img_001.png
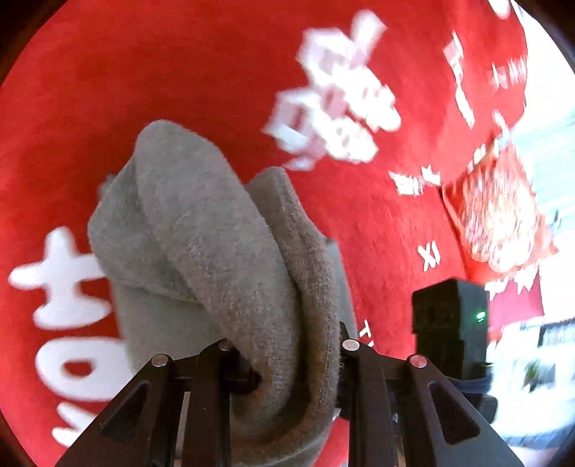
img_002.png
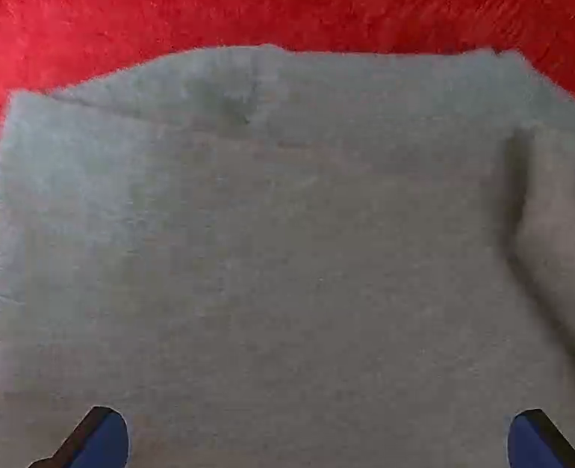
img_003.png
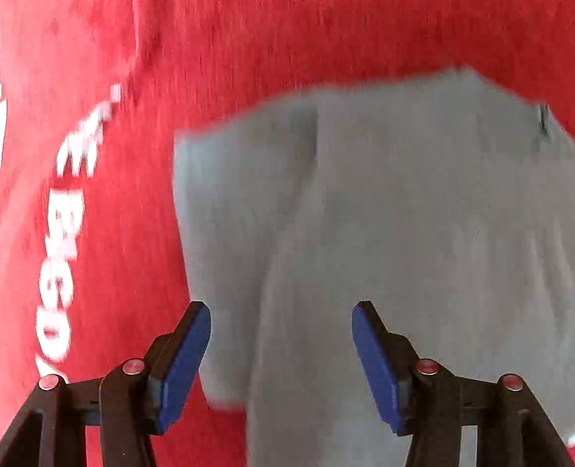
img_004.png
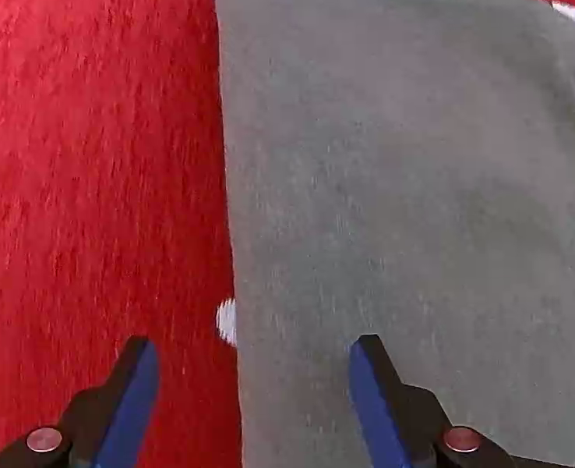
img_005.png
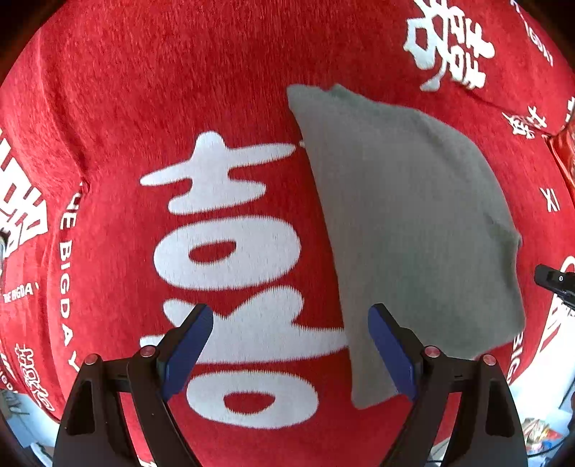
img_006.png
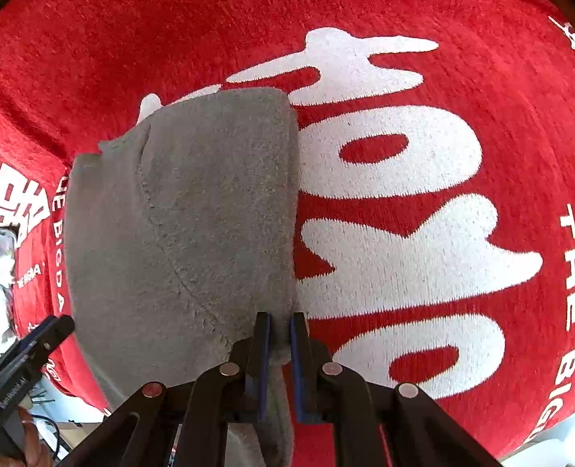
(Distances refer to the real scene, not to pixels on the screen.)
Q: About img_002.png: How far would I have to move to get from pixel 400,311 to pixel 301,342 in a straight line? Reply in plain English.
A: Straight line: 3.8 cm.
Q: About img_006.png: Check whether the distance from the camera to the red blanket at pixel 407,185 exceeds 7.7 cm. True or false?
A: True
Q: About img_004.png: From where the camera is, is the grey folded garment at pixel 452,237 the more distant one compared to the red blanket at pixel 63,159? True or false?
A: False
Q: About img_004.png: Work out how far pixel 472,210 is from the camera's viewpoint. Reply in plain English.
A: Around 12.0 cm.
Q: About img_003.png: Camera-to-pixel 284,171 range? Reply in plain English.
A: It's about 16.4 cm away.
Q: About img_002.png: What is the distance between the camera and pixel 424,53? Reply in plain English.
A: Maybe 19.5 cm.
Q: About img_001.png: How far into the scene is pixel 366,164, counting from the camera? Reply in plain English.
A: 31.1 cm, roughly.
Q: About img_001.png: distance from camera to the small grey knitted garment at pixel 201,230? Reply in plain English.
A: It's 9.0 cm away.
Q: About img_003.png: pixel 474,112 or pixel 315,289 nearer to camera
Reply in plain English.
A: I'd say pixel 315,289.
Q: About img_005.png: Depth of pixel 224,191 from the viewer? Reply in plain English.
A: Around 19.1 cm.
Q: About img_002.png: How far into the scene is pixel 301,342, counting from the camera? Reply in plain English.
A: 14.1 cm, roughly.
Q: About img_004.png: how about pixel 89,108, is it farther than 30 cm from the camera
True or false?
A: False
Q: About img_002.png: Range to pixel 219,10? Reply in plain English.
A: 17.9 cm.
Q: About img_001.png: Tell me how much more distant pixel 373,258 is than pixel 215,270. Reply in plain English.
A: Close to 26.1 cm.
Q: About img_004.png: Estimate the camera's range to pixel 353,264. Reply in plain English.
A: Roughly 11.5 cm.
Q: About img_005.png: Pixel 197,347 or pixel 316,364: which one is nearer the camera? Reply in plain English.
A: Pixel 197,347 is closer to the camera.
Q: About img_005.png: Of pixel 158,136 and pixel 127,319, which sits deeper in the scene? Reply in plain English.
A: Looks like pixel 158,136.
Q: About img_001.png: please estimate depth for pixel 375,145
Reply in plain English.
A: 26.6 cm from the camera.
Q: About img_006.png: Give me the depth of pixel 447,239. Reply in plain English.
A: I'd say 12.1 cm.
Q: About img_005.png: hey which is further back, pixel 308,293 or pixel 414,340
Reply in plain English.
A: Pixel 308,293.
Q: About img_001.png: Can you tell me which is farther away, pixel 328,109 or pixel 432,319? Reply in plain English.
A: The more distant is pixel 328,109.
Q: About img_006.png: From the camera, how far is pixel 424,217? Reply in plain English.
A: I'd say 12.7 cm.
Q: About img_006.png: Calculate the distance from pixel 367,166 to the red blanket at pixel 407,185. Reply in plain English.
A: Approximately 2.7 cm.
